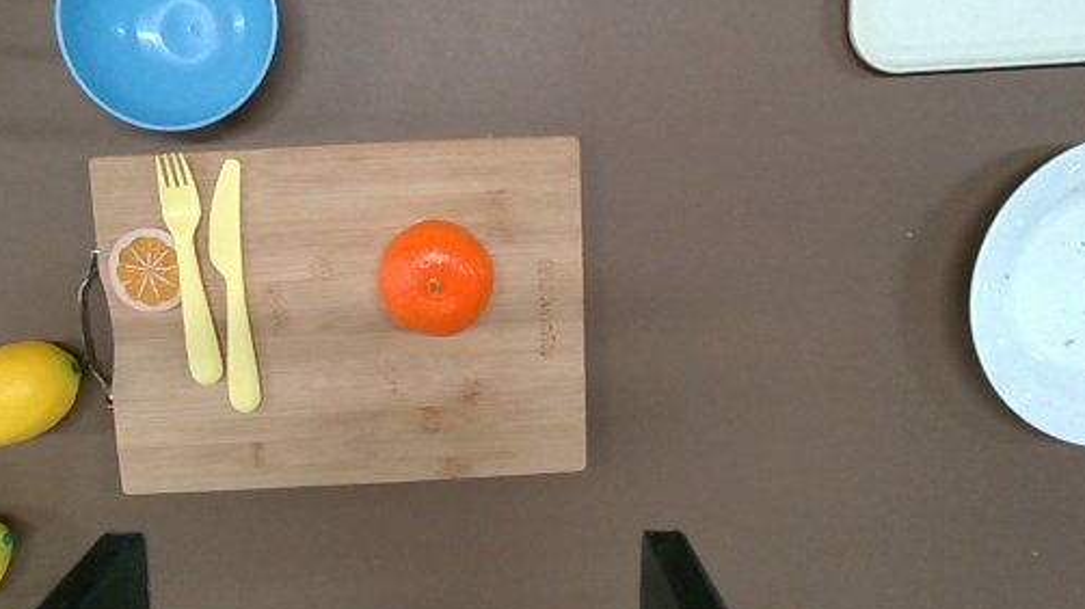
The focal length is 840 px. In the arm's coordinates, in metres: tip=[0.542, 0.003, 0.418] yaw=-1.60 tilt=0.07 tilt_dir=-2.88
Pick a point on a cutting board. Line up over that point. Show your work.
Cutting board: at (372, 402)
Spot straight below the gripper: (421, 242)
Error right in the image: about -0.038 m
Error up in the image: about -0.119 m
Image right, in the arm's axes = (cos(yaw), sin(yaw)) = (cos(-1.60), sin(-1.60)) = (-0.029, -1.000)
Image up, in the arm's axes = (-sin(yaw), cos(yaw)) = (1.000, -0.029)
Move = error right * image right + error up * image up = -0.038 * (-0.029, -1.000) + (-0.119) * (1.000, -0.029) = (-0.118, 0.041) m
Target = tip + move = (0.542, 0.003) + (-0.118, 0.041) = (0.424, 0.044) m
Length of the move = sqrt((-0.118)^2 + 0.041^2) = 0.125 m
Already lined up (within 0.02 m)? 0.125 >= 0.02, so no
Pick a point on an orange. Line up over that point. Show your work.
Orange: at (435, 266)
Spot straight below the gripper: (421, 242)
Error right in the image: about 0.008 m
Error up in the image: about -0.014 m
Image right, in the arm's axes = (cos(yaw), sin(yaw)) = (cos(-1.60), sin(-1.60)) = (-0.029, -1.000)
Image up, in the arm's axes = (-sin(yaw), cos(yaw)) = (1.000, -0.029)
Move = error right * image right + error up * image up = 0.008 * (-0.029, -1.000) + (-0.014) * (1.000, -0.029) = (-0.014, -0.008) m
Target = tip + move = (0.542, 0.003) + (-0.014, -0.008) = (0.528, -0.005) m
Length of the move = sqrt((-0.014)^2 + (-0.008)^2) = 0.016 m
Already lined up (within 0.02 m)? 0.016 < 0.02, so yes
